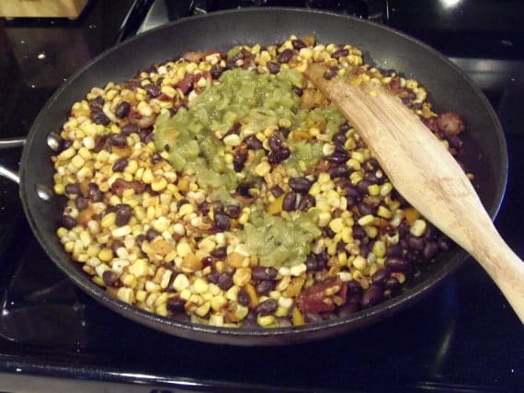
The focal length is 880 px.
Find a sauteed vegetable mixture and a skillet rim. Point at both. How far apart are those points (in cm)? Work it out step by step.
Sauteed vegetable mixture: at (240, 190), depth ≈ 55.7 cm
Skillet rim: at (248, 331), depth ≈ 45.8 cm
Difference across the image ≈ 7.4 cm
Depth difference = 55.7 − 45.8 = 9.9 cm
Distance = √(difference across the image² + depth difference²) = √(7.4² + 9.9²) = 12.4 cm
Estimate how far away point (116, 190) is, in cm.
56.2
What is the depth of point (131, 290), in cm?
50.9
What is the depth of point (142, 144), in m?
0.585
